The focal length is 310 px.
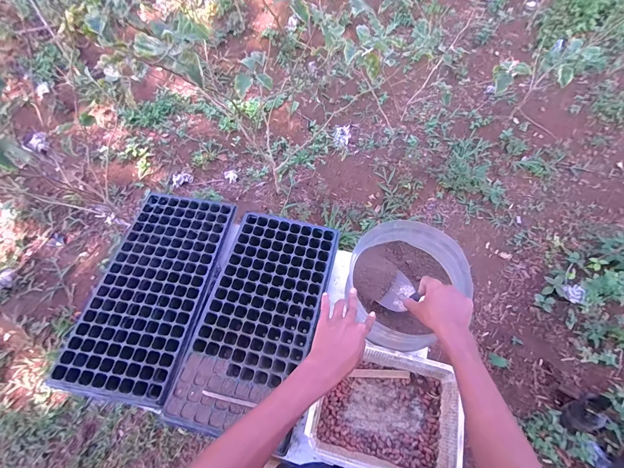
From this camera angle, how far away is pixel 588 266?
144.7cm

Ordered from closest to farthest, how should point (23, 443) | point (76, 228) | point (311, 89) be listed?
point (23, 443)
point (76, 228)
point (311, 89)

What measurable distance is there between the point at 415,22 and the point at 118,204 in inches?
97.02

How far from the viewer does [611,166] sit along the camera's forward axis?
6.018 ft

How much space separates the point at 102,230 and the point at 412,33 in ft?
8.336

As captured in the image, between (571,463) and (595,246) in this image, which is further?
(595,246)

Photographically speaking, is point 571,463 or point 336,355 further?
point 571,463

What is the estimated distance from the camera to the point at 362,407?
656 mm

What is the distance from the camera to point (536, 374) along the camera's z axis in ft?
4.117

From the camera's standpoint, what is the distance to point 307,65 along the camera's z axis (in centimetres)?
240.5

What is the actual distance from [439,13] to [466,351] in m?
2.644

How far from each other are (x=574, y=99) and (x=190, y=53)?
2444 millimetres

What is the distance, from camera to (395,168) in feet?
5.809

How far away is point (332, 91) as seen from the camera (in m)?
2.200

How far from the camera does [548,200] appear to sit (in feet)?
5.683

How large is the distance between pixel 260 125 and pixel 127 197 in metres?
0.971

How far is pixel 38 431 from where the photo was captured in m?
1.358

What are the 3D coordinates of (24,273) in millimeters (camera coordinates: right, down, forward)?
(-1591, 222, 1755)

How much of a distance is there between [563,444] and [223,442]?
55.77 inches

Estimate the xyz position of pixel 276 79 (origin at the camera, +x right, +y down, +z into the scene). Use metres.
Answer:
(-0.264, -1.178, 2.363)

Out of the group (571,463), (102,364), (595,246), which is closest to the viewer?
(102,364)

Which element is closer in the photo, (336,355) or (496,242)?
(336,355)

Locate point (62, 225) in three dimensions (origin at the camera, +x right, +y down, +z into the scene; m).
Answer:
(-1.525, -0.052, 1.937)
